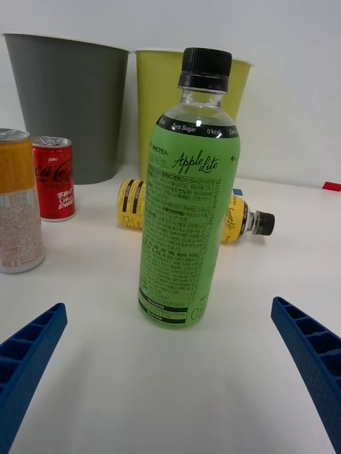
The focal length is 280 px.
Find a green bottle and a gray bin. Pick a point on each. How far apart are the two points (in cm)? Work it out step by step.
Green bottle: at (190, 213), depth ~ 18.3 cm
Gray bin: at (71, 106), depth ~ 44.1 cm
Offset across the image ~ 25.0 cm
Depth offset = 44.1 - 18.3 = 25.8 cm
Distance = sqrt(offset across the image**2 + depth offset**2) = sqrt(25.0**2 + 25.8**2) = 35.9 cm
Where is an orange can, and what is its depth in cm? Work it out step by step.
Pixel: (18, 202)
Edges: (22, 131), (22, 272)
Size in pixels = 272 - 131 = 141 px
Real size ~ 13.5 cm
Depth = focal length * real size / size in pixels = 280 * 13.5 / 141 = 26.8 cm
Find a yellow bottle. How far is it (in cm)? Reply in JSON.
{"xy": [241, 216], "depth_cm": 35.0}
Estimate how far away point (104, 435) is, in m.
0.164
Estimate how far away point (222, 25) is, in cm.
52.3
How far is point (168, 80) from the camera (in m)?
0.420
